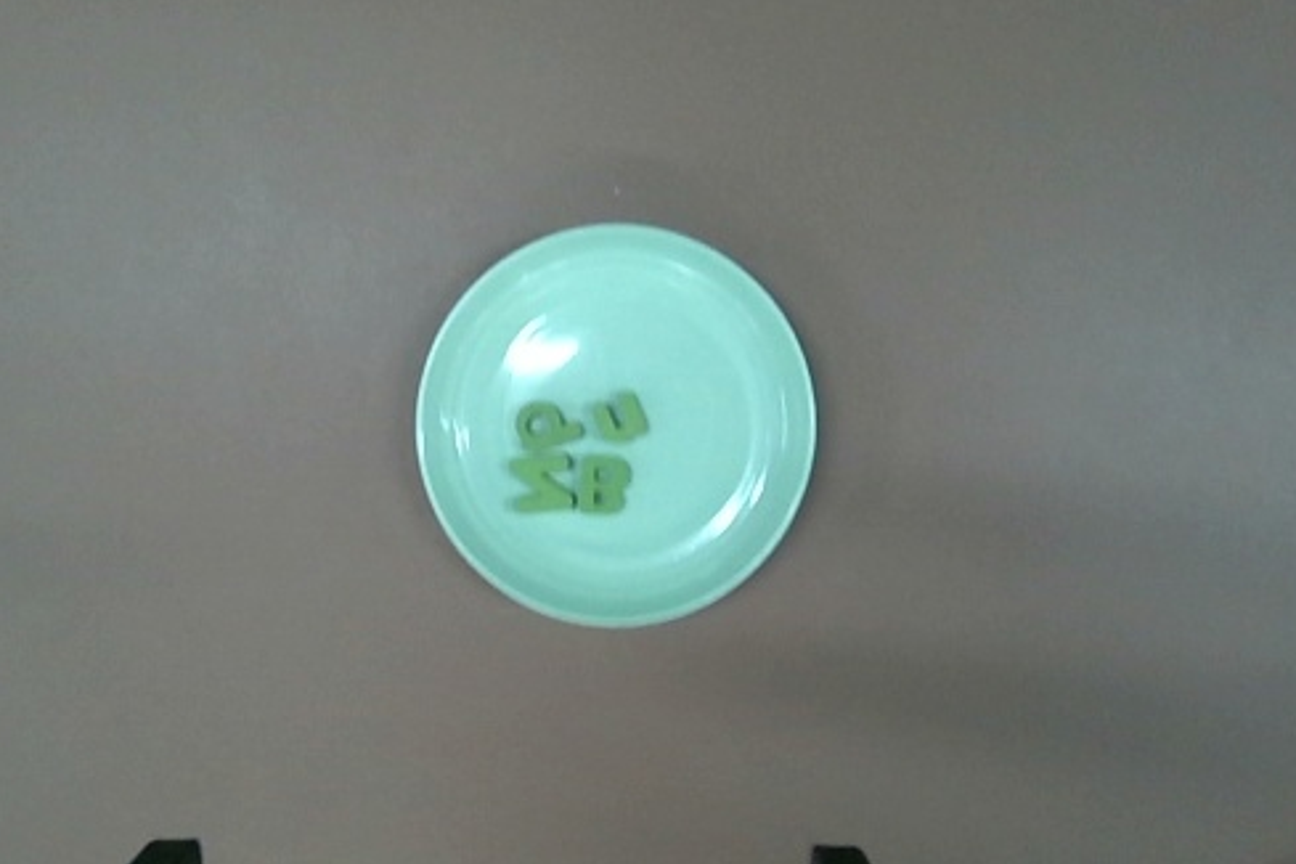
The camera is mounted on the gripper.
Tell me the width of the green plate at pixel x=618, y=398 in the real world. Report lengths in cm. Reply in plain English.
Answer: Side to side, the width of the green plate at pixel x=618, y=398 is about 20 centimeters.
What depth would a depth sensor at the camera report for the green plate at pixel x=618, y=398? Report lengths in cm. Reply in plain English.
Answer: In camera coordinates, the green plate at pixel x=618, y=398 has a depth of 53 centimeters.
